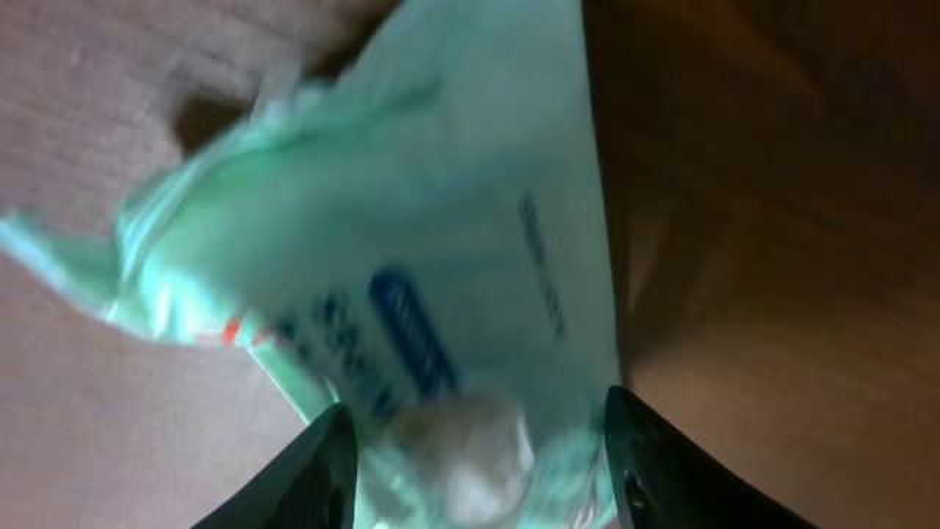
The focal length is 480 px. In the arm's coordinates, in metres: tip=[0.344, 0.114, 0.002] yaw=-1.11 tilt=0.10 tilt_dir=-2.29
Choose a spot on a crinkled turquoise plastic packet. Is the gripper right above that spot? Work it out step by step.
Crinkled turquoise plastic packet: at (370, 243)
Going straight down, the gripper lands at: (464, 432)
Error right in the picture ≈ -0.016 m
Error up in the picture ≈ 0.040 m
Picture right, in the arm's axes = (cos(yaw), sin(yaw)) = (cos(-1.11), sin(-1.11)) = (0.445, -0.896)
Picture up, in the arm's axes = (-sin(yaw), cos(yaw)) = (0.896, 0.445)
Move = error right × picture right + error up × picture up = -0.016 × (0.445, -0.896) + 0.040 × (0.896, 0.445) = (0.029, 0.032) m
New position = tip + move = (0.344, 0.114) + (0.029, 0.032) = (0.373, 0.146) m
Distance to move = √(0.029² + 0.032²) = 0.043 m
Lined up (within 0.02 m)? 0.043 ≥ 0.02, so no
